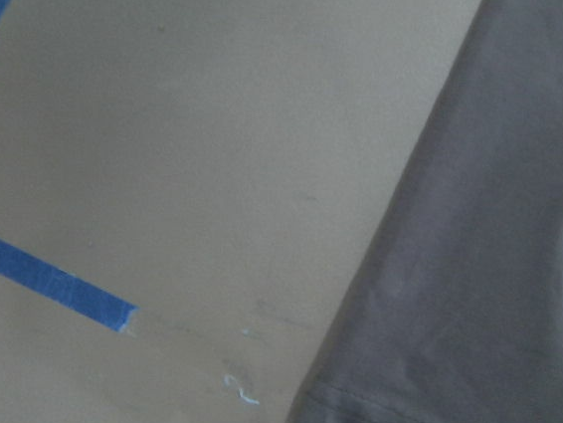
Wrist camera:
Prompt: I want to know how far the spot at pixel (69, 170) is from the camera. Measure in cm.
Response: about 16.1 centimeters

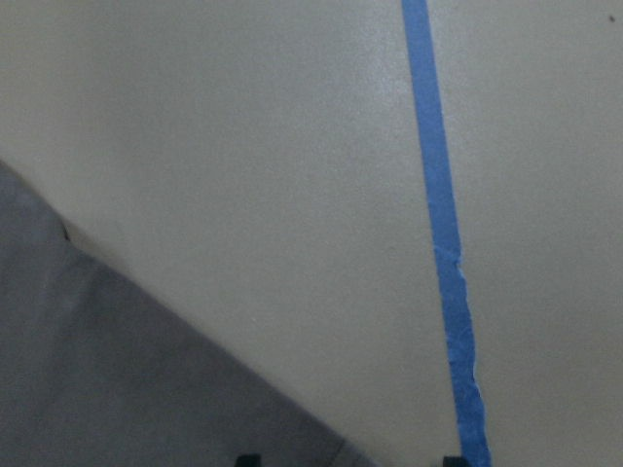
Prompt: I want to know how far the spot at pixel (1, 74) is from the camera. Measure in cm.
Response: about 20.3 centimeters

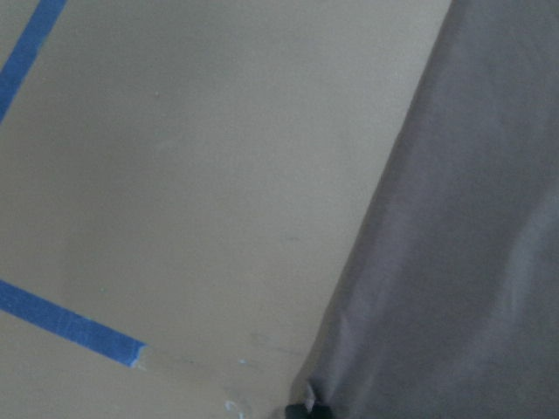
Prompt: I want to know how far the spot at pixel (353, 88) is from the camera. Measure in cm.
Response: about 17.0 centimeters

